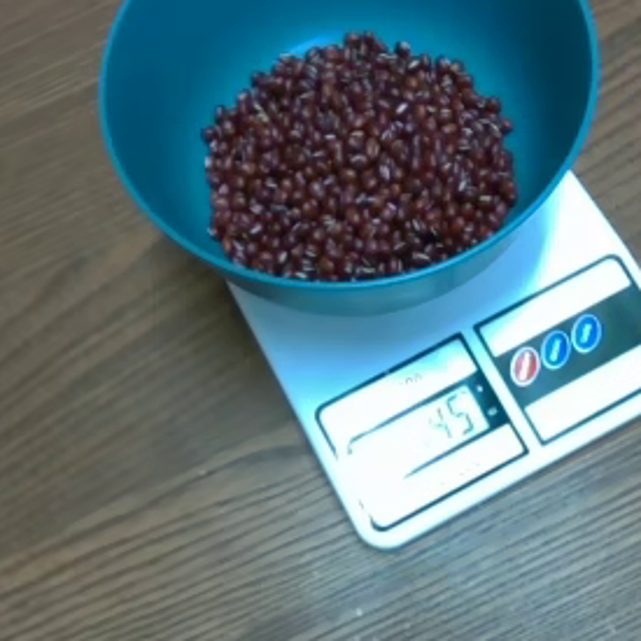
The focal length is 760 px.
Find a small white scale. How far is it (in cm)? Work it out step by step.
Pixel: (502, 395)
Edges: (303, 424), (630, 255)
Size in pixels = √((630 - 303)² + (424 - 255)²) = 368 px
Physical size ≈ 15.1 cm
Distance from the camera = focal length · physical size / size in pixels = 760 · 15.1 / 368 = 31.2 cm
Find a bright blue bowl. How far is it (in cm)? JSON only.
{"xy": [346, 134], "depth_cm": 29.9}
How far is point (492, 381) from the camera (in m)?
0.30
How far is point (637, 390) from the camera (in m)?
0.30
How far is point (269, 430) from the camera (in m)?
0.32
